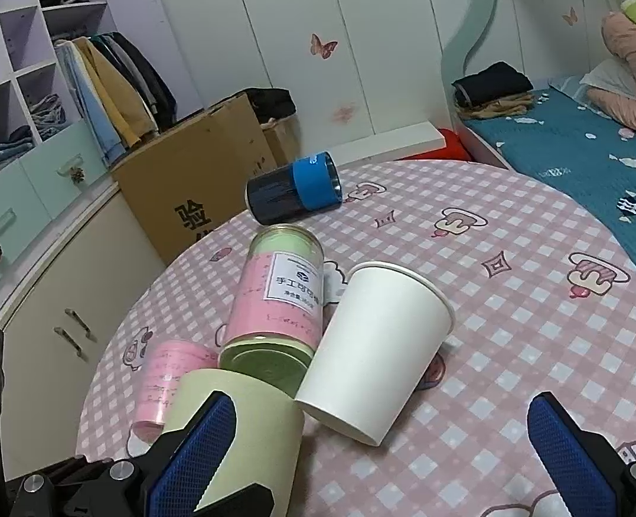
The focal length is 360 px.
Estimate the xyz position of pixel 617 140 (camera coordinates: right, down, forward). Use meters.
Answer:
(0.978, -0.436, 0.874)

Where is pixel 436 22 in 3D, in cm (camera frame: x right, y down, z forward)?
(47.9, -108.6, 134.0)

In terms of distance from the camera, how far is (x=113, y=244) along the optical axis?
1050 mm

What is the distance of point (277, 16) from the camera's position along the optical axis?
1381mm

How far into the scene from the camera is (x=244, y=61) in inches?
59.25

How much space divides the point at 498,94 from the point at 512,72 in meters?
0.131

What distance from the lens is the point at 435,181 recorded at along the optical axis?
41.5 cm

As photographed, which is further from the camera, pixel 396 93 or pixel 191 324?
pixel 396 93

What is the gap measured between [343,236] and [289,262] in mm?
133

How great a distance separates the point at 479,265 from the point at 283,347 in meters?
0.172

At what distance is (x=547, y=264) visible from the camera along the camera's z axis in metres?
0.244

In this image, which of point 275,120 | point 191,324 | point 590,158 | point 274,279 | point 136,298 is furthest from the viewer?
point 275,120

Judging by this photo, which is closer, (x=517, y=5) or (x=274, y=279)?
(x=274, y=279)

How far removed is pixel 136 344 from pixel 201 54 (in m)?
1.568

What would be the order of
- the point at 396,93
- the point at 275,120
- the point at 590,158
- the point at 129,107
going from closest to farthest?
the point at 590,158 < the point at 129,107 < the point at 275,120 < the point at 396,93

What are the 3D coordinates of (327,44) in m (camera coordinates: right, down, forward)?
(0.005, -0.969, 1.453)

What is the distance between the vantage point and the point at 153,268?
1222 millimetres

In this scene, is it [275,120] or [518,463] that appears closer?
[518,463]

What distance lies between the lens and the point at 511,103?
1.239 meters

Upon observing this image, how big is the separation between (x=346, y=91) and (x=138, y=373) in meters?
1.558

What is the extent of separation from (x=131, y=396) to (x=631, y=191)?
3.544ft

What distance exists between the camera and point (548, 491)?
125mm

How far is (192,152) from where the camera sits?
102.2 cm
